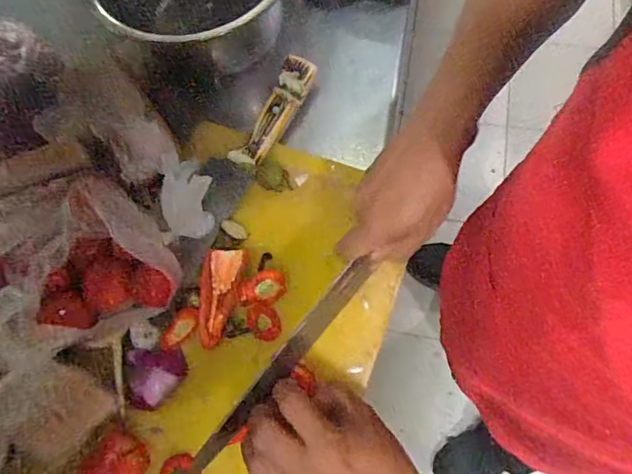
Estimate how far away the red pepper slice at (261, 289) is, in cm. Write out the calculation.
Edges: (238, 287), (286, 287)
Real span ≈ 4.1 cm
Span in the image = 286 - 238 = 48 px
Focal length ≈ 510 px
Depth = focal length · real span / span in the image = 510 · 4.1 / 48 = 43.6 cm
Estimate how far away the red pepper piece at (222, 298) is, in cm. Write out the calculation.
Edges: (229, 249), (204, 348)
Real span ≈ 8.5 cm
Span in the image = √((229 - 204)² + (348 - 249)²) = 102 px
Depth = focal length · real span / span in the image = 510 · 8.5 / 102 = 42.5 cm
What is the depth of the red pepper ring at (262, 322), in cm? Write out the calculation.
Edges: (264, 303), (264, 341)
Real span ≈ 3.2 cm
Span in the image = 341 - 303 = 38 px
Depth = focal length · real span / span in the image = 510 · 3.2 / 38 = 42.9 cm
